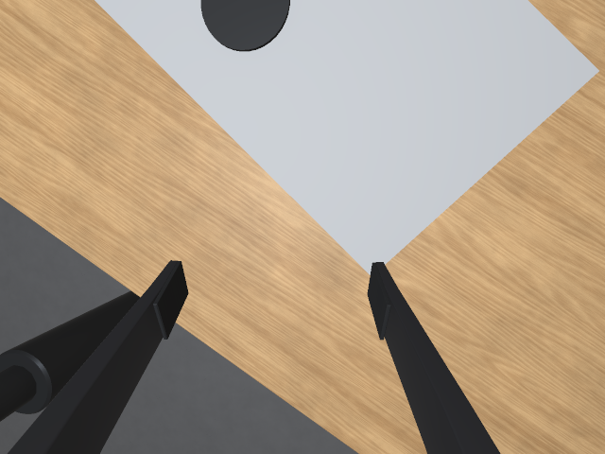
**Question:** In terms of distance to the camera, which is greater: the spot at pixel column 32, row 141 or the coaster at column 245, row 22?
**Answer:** spot at pixel column 32, row 141

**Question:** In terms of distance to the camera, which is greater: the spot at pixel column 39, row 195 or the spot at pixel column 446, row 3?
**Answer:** spot at pixel column 39, row 195

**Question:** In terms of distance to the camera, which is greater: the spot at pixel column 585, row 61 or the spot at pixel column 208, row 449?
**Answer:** spot at pixel column 208, row 449

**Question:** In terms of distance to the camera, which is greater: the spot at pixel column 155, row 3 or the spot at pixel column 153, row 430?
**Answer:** spot at pixel column 153, row 430

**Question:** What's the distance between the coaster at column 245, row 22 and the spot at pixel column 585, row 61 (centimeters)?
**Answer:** 32.3

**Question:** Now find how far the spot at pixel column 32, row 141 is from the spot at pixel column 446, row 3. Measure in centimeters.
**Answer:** 47.9

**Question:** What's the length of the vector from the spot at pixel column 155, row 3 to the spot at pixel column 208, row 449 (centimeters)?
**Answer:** 137.7

